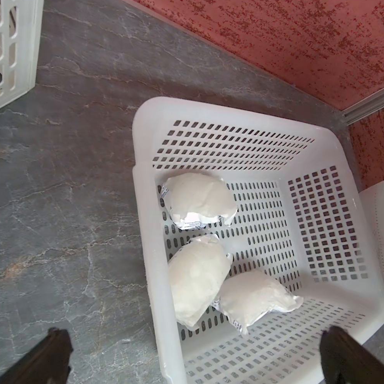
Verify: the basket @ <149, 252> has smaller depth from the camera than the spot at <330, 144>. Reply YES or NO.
YES

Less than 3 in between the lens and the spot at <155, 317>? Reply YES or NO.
NO

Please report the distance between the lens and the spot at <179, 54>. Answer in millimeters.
412 mm, roughly.

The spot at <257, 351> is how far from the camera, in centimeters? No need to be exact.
It's 28 cm away.

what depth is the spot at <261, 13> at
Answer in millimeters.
The camera is 454 mm from the spot at <261, 13>.

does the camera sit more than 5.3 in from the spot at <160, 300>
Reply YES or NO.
YES

